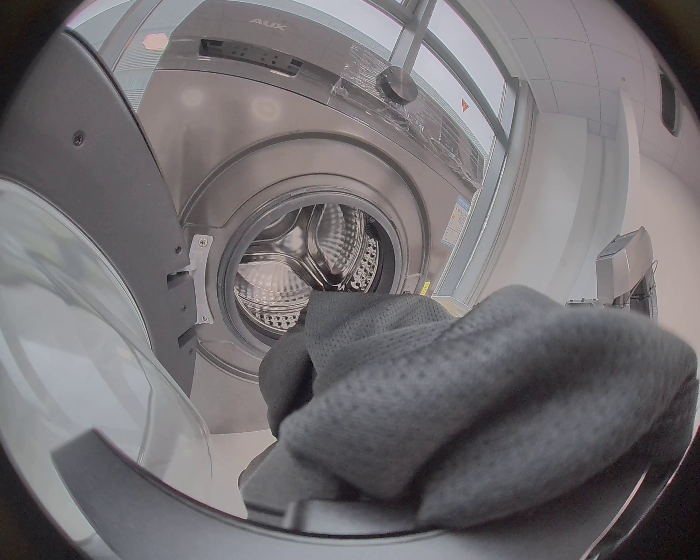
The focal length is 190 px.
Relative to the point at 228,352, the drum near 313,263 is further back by 32 cm.
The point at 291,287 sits 60 cm from the camera.
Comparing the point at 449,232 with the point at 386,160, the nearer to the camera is the point at 386,160.
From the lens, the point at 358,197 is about 25 cm away.
